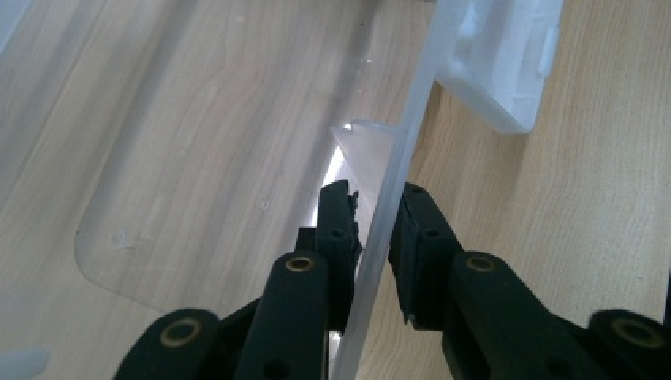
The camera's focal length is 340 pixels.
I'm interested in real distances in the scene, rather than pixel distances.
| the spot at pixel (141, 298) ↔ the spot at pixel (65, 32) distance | 196 millimetres. |
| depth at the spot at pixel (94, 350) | 190 millimetres. |
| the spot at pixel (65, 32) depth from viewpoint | 240 millimetres. |
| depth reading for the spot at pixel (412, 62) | 197 millimetres. |
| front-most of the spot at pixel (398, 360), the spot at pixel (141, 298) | The spot at pixel (398, 360). |
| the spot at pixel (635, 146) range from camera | 168 millimetres. |
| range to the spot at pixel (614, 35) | 181 millimetres. |
